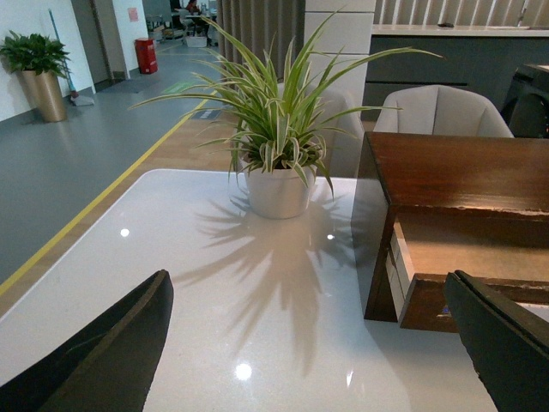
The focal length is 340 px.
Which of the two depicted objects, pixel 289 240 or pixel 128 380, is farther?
pixel 289 240

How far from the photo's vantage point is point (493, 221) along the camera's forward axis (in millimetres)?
400

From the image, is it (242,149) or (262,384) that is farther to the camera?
(242,149)

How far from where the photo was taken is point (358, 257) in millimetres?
597

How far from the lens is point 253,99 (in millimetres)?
646

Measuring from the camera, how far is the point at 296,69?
0.671 meters

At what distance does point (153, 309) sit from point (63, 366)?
0.026 metres

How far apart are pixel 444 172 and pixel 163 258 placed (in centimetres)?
49.4

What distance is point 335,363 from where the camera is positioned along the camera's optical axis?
0.453 m

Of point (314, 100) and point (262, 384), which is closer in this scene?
point (262, 384)

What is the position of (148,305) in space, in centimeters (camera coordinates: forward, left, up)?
(8.4, 3.1, -2.3)

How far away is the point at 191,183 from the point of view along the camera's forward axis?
892 mm

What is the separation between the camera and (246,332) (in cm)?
49.5

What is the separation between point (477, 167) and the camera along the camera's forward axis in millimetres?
487

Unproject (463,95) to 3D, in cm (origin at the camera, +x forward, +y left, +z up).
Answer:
(114.1, -63.8, 38.6)

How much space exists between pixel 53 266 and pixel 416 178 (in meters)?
0.629
